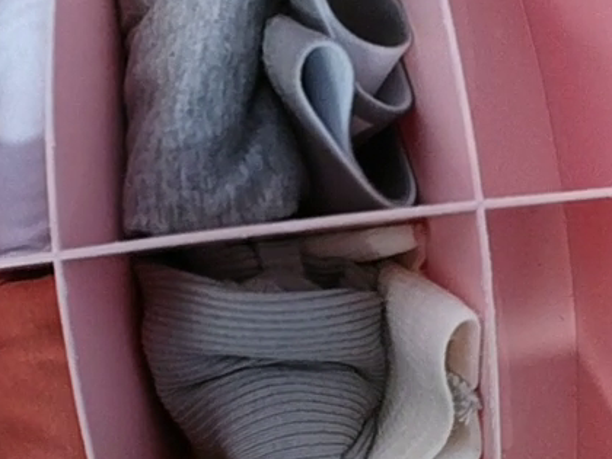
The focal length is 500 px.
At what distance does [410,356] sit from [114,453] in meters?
0.051

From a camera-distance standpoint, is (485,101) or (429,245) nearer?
(429,245)

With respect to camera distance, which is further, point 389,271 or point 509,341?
point 509,341

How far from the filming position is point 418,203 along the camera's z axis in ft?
0.295

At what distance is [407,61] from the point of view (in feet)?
0.277

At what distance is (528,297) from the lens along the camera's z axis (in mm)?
134

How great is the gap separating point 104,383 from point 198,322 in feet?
0.062

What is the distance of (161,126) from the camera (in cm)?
8.3

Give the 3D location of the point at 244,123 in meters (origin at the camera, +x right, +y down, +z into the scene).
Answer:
(-0.011, -0.019, 0.087)

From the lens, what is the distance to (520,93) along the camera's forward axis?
0.136 m

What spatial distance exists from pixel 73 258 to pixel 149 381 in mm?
37

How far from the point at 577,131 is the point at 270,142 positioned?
0.299 feet

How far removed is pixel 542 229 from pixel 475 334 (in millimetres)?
74

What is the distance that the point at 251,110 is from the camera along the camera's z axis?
0.287ft

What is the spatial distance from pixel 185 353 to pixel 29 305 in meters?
0.034

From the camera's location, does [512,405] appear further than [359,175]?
Yes

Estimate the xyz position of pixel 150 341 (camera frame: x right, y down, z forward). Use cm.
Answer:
(-2.8, 2.0, 8.5)

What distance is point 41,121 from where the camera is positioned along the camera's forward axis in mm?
87

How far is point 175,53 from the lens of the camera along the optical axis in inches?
3.20

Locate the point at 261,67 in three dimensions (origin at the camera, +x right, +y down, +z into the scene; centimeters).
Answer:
(-0.8, -3.0, 8.8)

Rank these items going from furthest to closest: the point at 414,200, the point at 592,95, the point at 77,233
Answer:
the point at 592,95, the point at 414,200, the point at 77,233

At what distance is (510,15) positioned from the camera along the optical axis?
0.137 m

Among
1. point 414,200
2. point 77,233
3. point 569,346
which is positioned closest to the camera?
point 77,233
